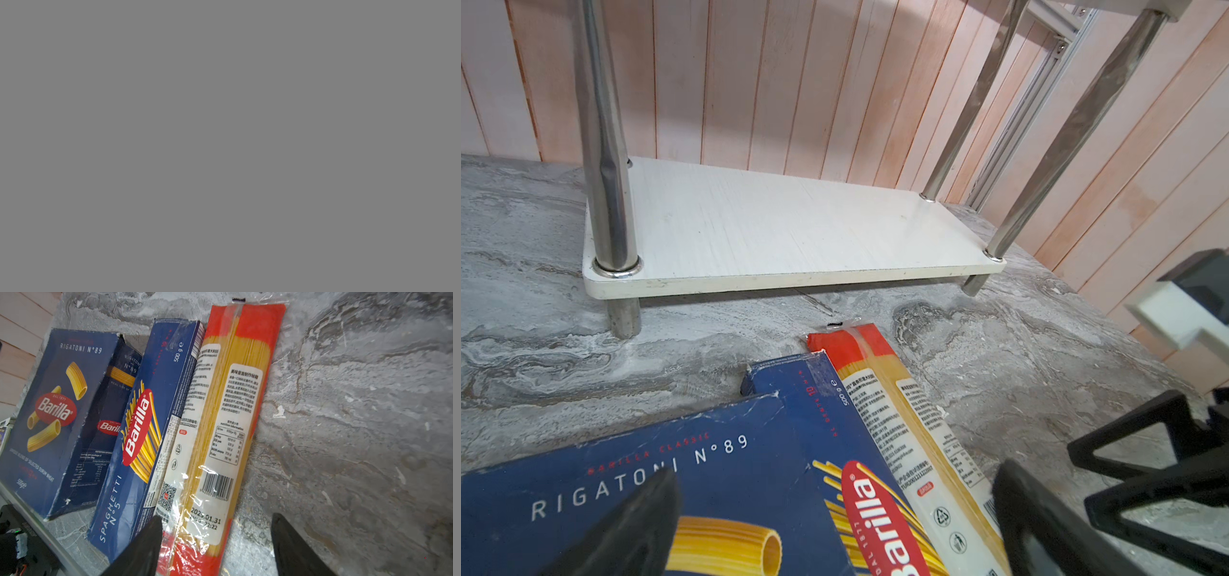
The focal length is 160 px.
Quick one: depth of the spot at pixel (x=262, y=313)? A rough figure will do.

Estimated at 17 cm.

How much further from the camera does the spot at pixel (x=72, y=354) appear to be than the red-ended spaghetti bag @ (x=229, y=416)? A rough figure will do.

I'd say 3 cm.

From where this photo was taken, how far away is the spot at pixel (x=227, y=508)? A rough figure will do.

The camera is 15 cm from the spot at pixel (x=227, y=508).

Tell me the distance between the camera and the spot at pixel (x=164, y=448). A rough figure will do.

About 17 cm from the camera.

